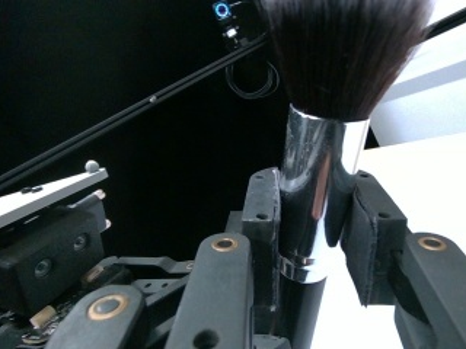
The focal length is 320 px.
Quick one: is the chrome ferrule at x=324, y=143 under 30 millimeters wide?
yes

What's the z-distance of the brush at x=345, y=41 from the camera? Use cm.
6.3 centimeters or so.

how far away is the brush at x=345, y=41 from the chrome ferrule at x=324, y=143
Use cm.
About 2.4 centimeters, straight-line.

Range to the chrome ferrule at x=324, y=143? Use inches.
3.1 inches from the camera.

